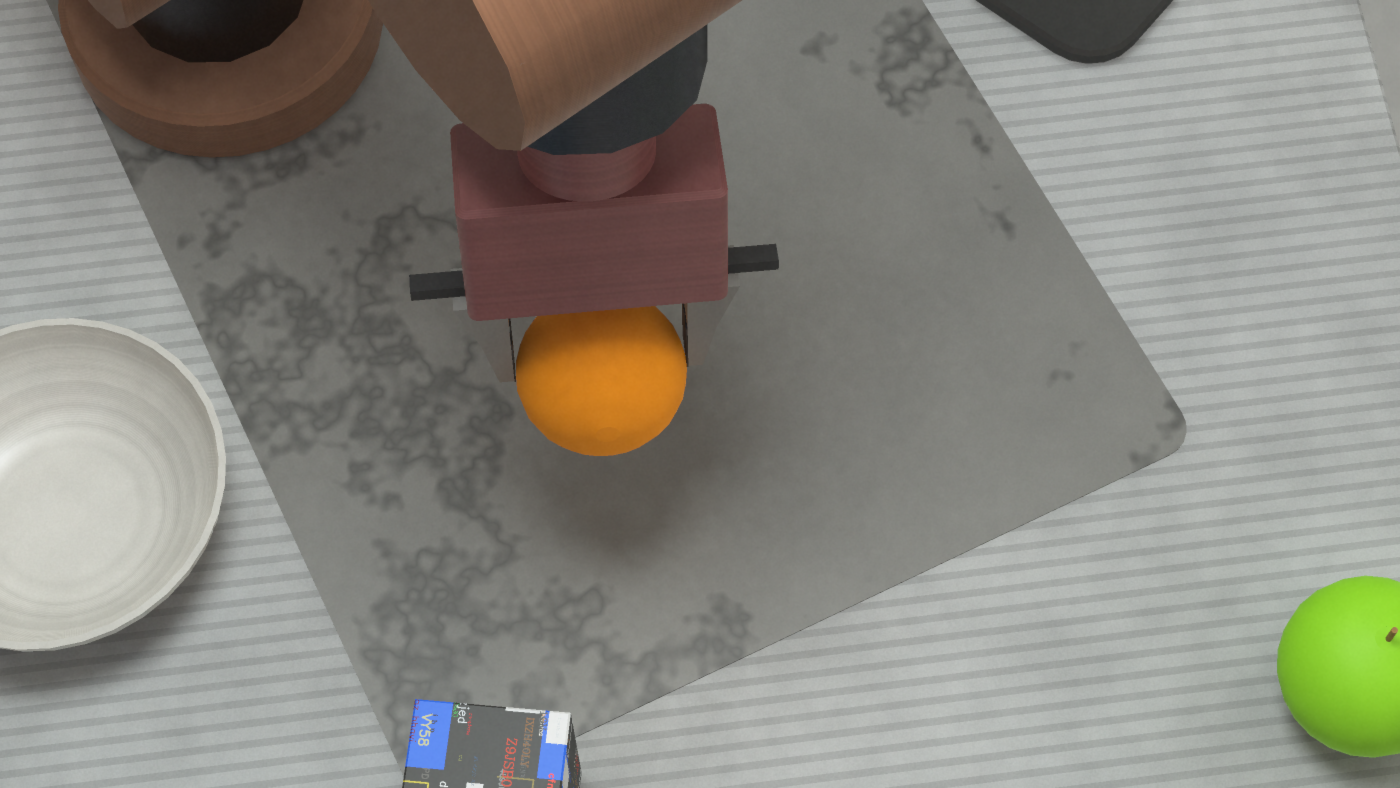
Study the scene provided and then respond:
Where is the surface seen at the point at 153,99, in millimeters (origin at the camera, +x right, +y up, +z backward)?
(-239, 129, -1130)

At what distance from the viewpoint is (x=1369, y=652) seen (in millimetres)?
988

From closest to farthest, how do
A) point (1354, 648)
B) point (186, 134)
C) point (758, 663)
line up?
point (1354, 648) < point (758, 663) < point (186, 134)

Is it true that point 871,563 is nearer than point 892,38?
Yes

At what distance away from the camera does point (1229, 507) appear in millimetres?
1084

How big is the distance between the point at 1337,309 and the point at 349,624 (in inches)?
17.51

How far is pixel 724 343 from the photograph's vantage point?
111.7cm

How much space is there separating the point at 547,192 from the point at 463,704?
0.681 ft

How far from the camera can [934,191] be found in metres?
1.147

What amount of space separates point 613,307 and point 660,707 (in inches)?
7.98

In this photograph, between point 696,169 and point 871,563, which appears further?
point 871,563

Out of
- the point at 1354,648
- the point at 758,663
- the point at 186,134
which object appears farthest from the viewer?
the point at 186,134

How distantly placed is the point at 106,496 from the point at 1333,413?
52.1 centimetres

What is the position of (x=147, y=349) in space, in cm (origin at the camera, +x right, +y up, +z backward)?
(-23.0, 1.9, -107.6)

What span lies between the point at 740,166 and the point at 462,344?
0.149m

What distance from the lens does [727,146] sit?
3.797ft

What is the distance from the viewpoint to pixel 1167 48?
46.37 inches

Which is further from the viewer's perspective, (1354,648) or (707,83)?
(707,83)

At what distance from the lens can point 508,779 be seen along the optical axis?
95.4cm

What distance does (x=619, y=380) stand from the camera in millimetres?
950

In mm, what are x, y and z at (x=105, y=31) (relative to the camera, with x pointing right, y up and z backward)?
(-263, 161, -1145)

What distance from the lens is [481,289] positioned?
908 mm

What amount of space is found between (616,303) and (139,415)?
0.273m
